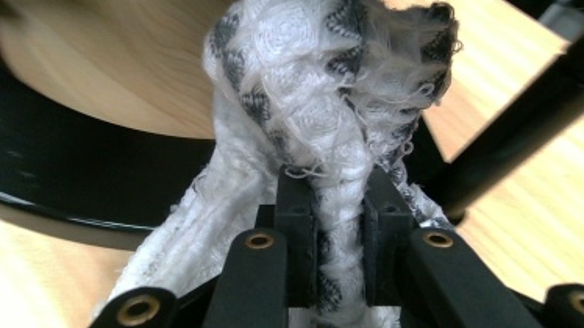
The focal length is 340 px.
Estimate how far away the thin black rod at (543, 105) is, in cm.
8.7
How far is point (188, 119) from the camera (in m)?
0.14
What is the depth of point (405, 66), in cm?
8.5
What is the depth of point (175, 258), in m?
0.08
